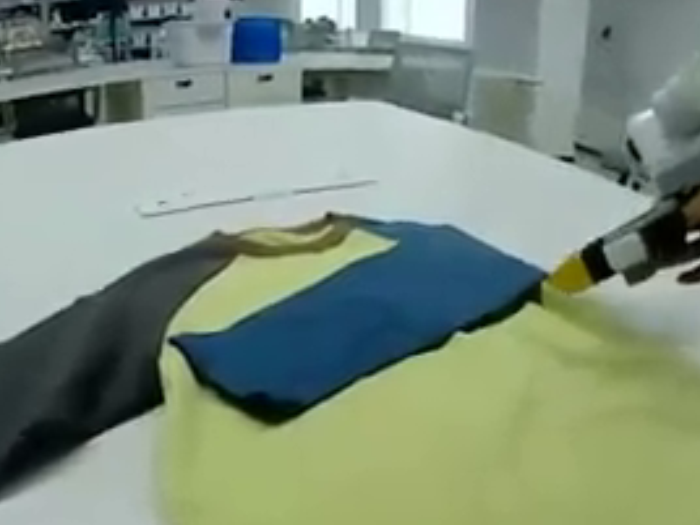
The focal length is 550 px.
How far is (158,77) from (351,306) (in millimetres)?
2290

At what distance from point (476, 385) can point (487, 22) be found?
4927mm

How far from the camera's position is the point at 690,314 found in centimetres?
44.6

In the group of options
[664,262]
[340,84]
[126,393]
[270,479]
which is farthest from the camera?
[340,84]

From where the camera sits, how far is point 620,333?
1.283 ft

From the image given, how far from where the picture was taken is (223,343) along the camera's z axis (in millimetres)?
326

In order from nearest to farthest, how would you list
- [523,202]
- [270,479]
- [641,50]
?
1. [270,479]
2. [523,202]
3. [641,50]

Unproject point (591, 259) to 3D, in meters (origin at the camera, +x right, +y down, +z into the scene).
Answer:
(0.187, -0.007, 0.397)

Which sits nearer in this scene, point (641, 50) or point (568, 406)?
point (568, 406)

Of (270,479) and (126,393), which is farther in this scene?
(126,393)

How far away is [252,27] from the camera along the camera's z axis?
2.657 m

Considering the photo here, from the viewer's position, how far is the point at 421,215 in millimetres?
604

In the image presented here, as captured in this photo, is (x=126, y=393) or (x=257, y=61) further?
(x=257, y=61)

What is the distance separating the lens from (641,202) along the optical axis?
0.781 metres

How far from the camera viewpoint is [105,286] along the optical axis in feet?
1.311

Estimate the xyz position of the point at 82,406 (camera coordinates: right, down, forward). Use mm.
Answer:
(-144, 76, 265)

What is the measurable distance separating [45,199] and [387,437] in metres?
0.541

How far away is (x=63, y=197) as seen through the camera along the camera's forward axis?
615mm

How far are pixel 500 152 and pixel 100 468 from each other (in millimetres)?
874

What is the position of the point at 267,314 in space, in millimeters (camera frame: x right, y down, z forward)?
(-56, 35, 369)

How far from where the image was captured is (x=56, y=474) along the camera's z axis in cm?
22.5

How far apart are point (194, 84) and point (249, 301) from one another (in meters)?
2.297

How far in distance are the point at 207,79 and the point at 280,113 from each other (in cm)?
149.4
